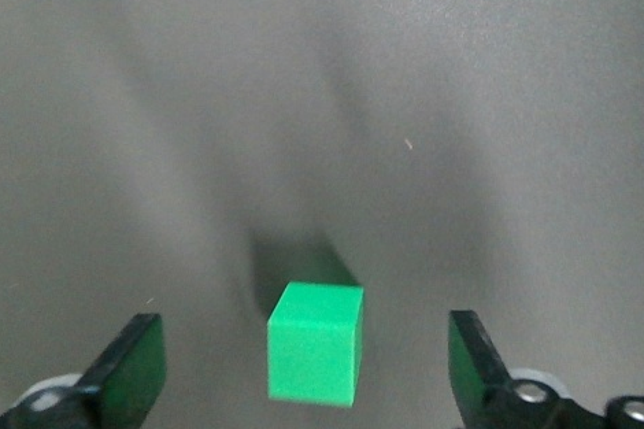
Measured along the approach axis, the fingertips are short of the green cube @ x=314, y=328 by 0.045 m.
